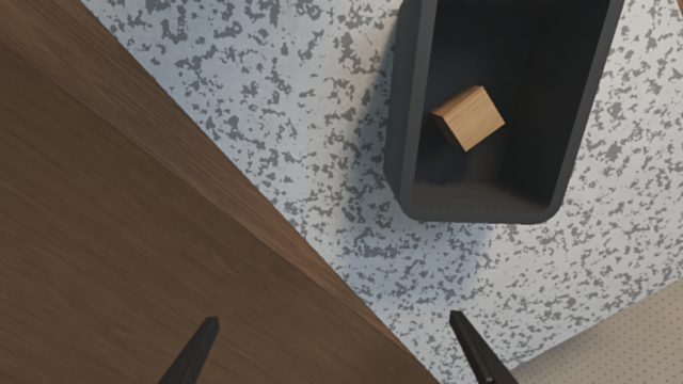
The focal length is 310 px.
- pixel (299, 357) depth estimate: 1.156m
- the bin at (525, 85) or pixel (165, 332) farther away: pixel (165, 332)
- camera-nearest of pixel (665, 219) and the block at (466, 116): the block at (466, 116)
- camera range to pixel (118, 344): 1.111m
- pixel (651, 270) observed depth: 0.282m
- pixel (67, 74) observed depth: 0.215m
